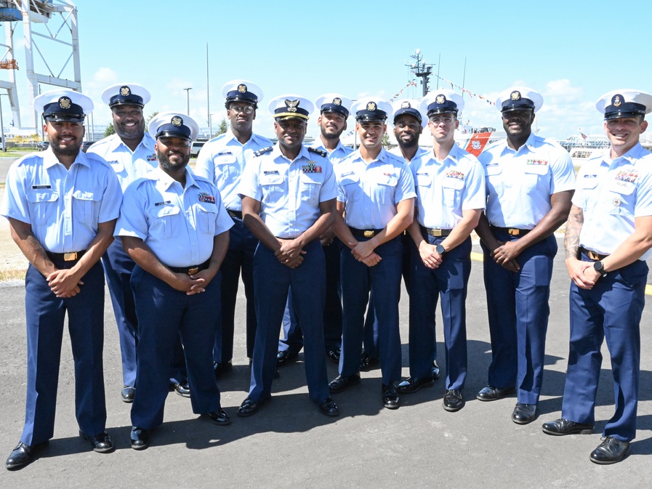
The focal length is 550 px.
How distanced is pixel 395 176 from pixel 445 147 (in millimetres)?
456

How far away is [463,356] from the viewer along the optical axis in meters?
4.14

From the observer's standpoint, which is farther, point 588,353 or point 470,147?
point 470,147

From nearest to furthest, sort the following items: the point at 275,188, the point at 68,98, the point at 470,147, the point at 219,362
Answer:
the point at 68,98 → the point at 275,188 → the point at 219,362 → the point at 470,147

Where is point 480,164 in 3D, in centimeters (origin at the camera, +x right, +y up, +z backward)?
(115, 59, -410)

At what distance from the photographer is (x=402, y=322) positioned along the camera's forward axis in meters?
5.96

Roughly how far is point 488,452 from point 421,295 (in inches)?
50.4

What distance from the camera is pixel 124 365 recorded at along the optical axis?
14.1 ft

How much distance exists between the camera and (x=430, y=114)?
4.13m

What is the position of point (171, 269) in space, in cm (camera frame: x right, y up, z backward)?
(-97, -16, -348)

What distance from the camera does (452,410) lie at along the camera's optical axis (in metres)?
3.91

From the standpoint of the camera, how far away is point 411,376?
4.36 metres

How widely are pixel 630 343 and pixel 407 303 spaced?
3.38m

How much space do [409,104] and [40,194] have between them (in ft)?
9.23

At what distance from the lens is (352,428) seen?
3.68m

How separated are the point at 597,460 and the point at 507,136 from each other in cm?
225

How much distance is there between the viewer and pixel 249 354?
488 cm

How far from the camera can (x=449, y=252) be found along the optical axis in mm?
4063

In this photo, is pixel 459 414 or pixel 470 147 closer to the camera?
pixel 459 414

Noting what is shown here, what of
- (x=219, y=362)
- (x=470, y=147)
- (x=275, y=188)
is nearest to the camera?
(x=275, y=188)

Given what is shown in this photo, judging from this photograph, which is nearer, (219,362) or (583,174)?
(583,174)

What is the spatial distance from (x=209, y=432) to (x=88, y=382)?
0.83 metres

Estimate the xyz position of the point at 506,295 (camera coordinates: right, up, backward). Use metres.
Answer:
(1.35, -0.38, -4.12)
